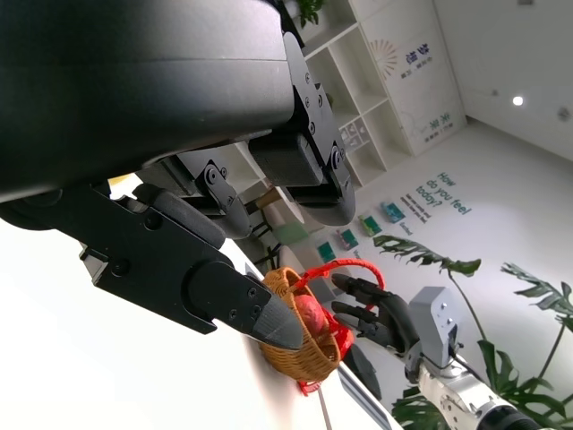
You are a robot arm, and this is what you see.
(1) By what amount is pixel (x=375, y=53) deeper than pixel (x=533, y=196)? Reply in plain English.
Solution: Looks like 0.49 meters.
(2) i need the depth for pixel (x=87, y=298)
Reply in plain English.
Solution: Its depth is about 0.29 meters.
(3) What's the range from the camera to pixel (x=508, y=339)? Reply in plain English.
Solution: 2.45 meters.
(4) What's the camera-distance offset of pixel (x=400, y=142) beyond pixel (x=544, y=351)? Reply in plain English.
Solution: About 1.97 meters further away.
